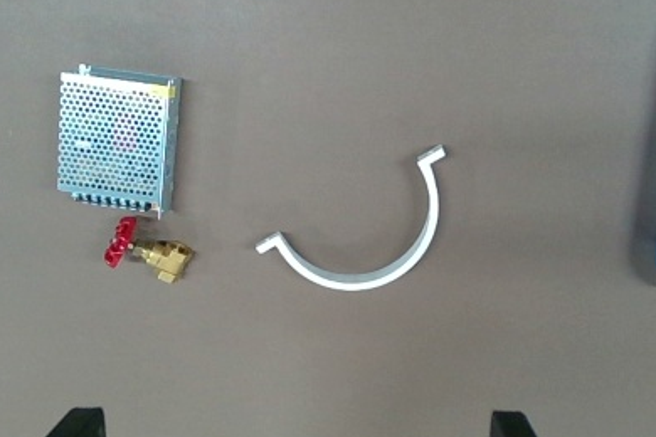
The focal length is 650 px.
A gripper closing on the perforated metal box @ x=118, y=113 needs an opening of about 105 millimeters.
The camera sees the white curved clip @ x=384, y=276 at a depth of 621 millimeters.
